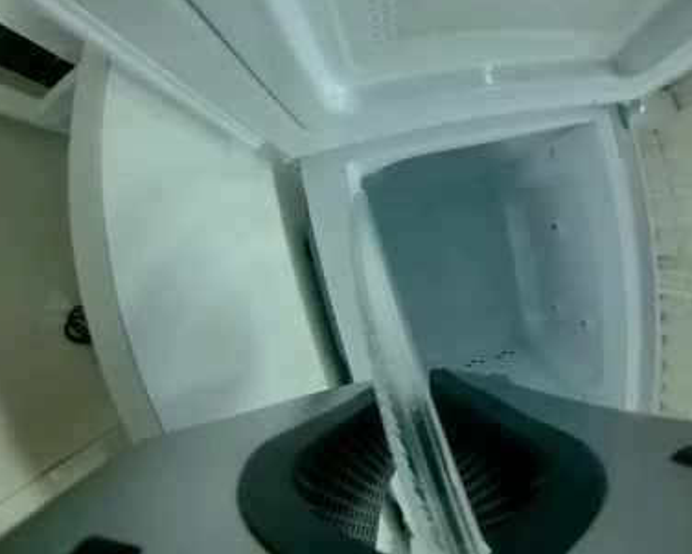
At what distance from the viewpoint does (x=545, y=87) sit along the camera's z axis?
0.320ft

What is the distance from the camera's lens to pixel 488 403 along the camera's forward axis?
7.4 centimetres

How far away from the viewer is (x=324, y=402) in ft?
0.297

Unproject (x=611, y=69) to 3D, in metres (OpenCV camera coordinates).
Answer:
(0.129, -0.106, 0.075)

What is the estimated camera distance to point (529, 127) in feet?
0.447

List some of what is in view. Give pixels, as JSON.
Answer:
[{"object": "clear round glass turntable plate", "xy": [407, 383]}]

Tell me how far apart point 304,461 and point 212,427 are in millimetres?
30

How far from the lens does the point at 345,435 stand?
0.081 m

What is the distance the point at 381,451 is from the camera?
9.9 cm

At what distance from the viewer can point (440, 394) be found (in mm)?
95

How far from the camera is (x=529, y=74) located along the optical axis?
93 millimetres

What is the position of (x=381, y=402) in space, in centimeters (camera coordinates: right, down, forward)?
(1.1, 4.4, 9.3)
